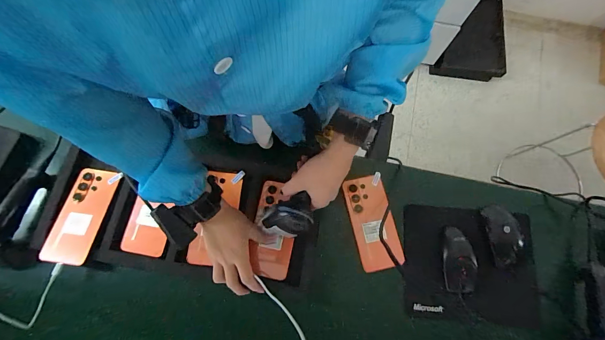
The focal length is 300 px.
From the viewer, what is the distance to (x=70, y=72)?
287 millimetres

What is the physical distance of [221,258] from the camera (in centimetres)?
47.2

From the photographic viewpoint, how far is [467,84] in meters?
1.409

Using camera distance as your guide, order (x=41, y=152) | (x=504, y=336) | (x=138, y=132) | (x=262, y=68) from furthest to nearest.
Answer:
1. (x=41, y=152)
2. (x=504, y=336)
3. (x=138, y=132)
4. (x=262, y=68)

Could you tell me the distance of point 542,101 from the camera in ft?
4.462

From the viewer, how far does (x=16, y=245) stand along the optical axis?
1.712 ft

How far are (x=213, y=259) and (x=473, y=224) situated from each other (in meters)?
0.460

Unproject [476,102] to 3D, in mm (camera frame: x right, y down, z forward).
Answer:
(809, -315, 1389)

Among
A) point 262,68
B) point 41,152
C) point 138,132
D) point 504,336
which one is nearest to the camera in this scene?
point 262,68

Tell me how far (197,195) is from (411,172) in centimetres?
39.5

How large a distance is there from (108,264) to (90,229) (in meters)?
0.070

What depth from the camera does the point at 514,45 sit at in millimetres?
1422

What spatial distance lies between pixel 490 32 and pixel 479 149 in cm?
55.1

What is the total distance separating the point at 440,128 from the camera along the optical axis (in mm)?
1361

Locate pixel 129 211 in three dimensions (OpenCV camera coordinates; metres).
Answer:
(-0.315, 0.076, 0.543)

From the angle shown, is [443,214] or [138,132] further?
[443,214]

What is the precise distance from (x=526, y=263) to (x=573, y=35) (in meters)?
1.490

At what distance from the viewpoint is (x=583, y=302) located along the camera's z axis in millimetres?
506

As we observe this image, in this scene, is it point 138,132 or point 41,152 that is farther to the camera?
point 41,152

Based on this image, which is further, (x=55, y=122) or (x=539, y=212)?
(x=539, y=212)

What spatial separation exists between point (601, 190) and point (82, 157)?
1715mm

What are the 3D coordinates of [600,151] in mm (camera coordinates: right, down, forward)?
(903, -58, 903)

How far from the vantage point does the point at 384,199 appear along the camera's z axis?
22.32 inches
